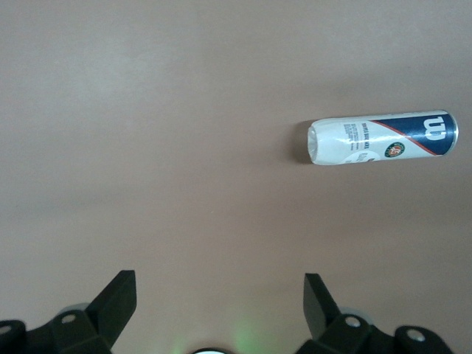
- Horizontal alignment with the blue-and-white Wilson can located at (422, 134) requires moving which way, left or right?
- Right
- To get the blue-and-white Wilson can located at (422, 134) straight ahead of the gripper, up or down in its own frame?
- Up
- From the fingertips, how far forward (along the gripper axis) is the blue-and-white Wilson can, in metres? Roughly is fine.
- 0.27 m
